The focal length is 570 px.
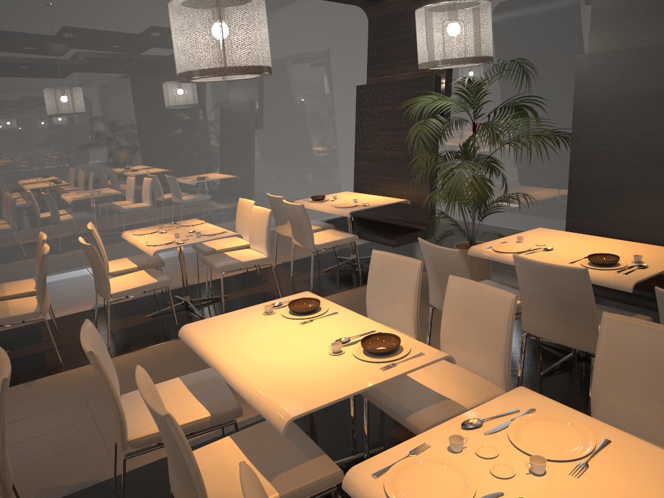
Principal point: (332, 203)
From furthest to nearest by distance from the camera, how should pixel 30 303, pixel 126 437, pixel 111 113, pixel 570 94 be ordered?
pixel 111 113, pixel 570 94, pixel 30 303, pixel 126 437

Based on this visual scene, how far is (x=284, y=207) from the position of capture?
602cm

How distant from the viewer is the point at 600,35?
177 inches

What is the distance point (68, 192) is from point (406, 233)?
4.06m

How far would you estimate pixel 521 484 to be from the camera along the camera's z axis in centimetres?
150

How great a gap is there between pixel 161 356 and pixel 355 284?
204 centimetres

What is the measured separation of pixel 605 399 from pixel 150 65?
21.4ft

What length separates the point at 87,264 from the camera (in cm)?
705

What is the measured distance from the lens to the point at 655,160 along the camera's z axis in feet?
13.2

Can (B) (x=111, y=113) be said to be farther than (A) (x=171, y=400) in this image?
Yes

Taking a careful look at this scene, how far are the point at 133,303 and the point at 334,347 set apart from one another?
387 centimetres

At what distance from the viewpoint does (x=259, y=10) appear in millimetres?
3643

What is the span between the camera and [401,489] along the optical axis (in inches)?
59.8

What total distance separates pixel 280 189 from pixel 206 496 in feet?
21.8

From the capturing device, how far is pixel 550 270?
9.52 feet

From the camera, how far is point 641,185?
4099mm

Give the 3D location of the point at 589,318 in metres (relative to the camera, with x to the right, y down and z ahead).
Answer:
(1.28, 0.57, 2.85)

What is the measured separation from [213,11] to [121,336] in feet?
9.34

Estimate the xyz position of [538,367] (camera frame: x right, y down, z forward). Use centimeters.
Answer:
(131, 104, 364)

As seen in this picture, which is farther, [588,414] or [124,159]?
[124,159]

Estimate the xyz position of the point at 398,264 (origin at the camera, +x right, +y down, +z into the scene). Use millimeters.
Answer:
(380, 348, 3274)

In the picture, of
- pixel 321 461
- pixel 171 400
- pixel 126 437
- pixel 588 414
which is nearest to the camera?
pixel 321 461

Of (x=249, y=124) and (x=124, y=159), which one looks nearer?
(x=124, y=159)
